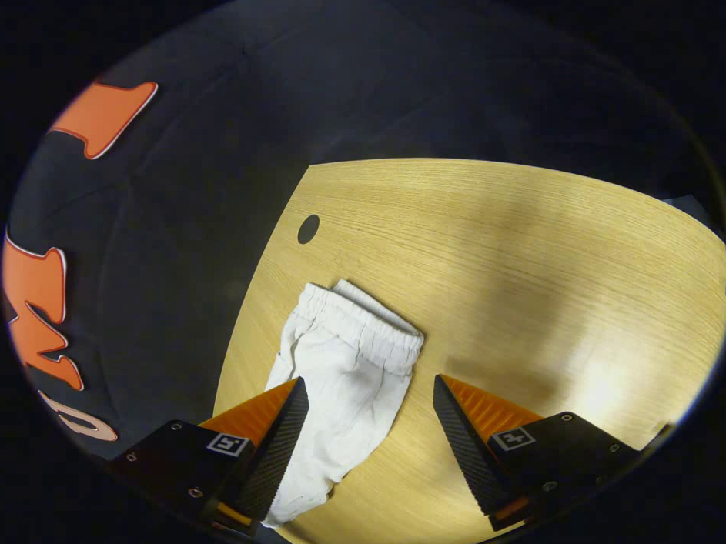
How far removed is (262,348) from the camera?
1.366 feet

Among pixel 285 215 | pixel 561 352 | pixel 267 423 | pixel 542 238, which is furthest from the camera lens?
pixel 285 215

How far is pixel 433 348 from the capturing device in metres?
0.213

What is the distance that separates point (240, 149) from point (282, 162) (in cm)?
11.5

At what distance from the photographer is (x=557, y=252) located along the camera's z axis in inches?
6.39

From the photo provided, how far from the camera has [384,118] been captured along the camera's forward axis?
48.3 cm

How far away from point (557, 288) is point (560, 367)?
0.074m

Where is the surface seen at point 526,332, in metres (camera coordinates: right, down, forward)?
(0.133, 0.055, 0.163)

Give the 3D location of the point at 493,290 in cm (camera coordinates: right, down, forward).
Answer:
(11.4, 1.8, 19.5)

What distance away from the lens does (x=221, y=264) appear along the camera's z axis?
18.50 inches

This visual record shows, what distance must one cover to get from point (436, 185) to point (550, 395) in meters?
0.279

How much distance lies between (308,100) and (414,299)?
521 mm

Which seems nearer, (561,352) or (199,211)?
(561,352)

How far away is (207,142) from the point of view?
0.325 metres

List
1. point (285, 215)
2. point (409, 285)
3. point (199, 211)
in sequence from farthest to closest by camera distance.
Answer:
1. point (285, 215)
2. point (199, 211)
3. point (409, 285)

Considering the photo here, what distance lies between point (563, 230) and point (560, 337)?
0.345ft

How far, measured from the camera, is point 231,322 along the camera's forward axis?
20.97 inches

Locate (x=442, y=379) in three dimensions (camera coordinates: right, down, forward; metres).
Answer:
(0.049, 0.075, 0.132)

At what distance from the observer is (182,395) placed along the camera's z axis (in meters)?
0.450

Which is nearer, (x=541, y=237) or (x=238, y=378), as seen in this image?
(x=541, y=237)

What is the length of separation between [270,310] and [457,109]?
0.667 metres

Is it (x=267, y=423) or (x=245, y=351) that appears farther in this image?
(x=245, y=351)

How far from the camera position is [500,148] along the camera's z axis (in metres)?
0.474
